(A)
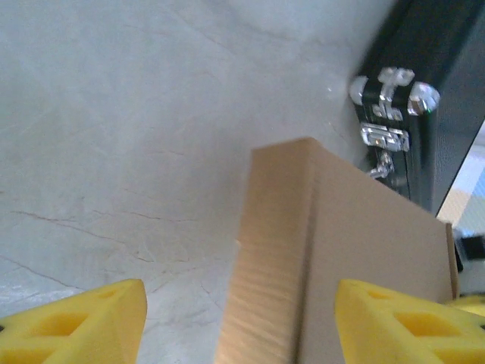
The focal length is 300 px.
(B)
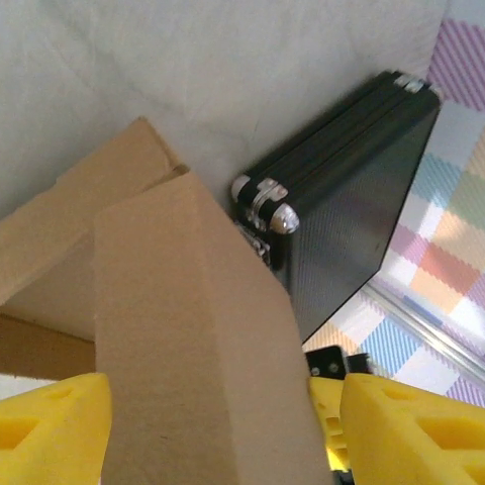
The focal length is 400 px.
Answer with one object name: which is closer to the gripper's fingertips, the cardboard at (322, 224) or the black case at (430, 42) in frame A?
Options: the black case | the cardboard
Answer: the cardboard
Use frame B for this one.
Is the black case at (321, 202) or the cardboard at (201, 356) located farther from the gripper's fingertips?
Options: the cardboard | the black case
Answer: the black case
